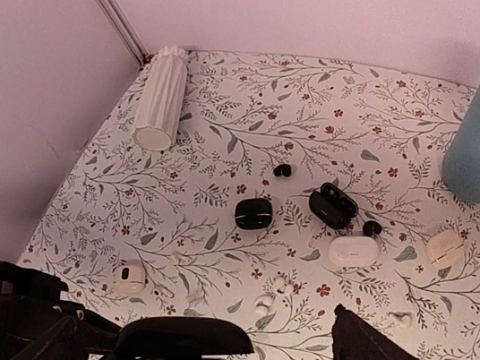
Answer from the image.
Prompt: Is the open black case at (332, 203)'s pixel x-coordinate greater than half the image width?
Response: yes

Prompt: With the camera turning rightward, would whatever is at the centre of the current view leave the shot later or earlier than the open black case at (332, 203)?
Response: earlier

